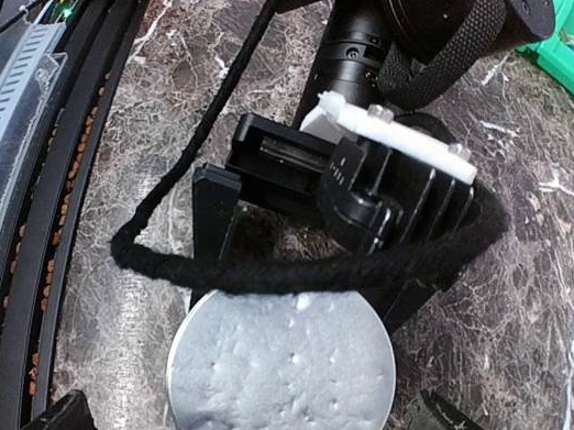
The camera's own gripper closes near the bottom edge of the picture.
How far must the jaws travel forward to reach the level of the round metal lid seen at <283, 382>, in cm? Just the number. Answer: 2.4
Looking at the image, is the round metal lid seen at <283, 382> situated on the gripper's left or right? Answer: right
